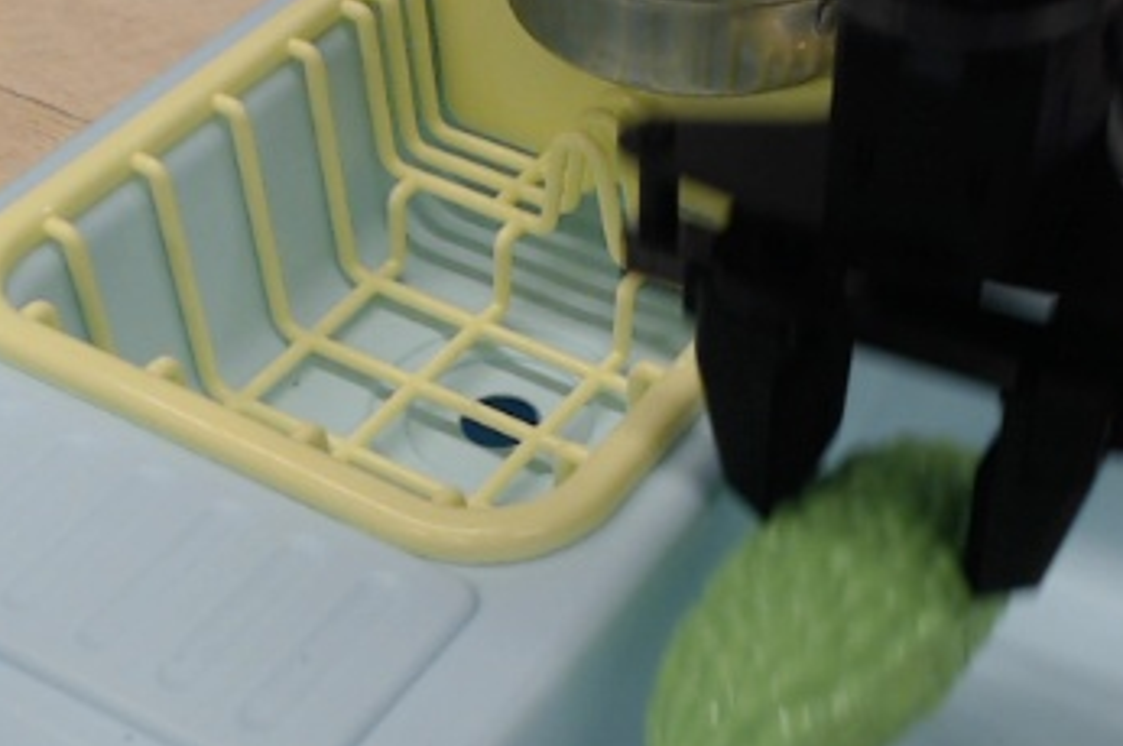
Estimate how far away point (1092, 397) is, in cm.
28.0
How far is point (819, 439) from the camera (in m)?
0.339
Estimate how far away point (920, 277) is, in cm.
27.8
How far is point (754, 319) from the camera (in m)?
0.299
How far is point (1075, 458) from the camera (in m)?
0.286
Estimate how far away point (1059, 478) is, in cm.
29.1
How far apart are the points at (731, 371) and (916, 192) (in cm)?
4.9
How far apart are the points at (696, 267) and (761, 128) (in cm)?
2.5
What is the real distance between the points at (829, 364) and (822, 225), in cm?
4.8
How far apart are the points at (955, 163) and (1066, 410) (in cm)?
4.0
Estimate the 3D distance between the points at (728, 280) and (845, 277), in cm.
1.9
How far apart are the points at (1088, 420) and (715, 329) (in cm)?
5.9
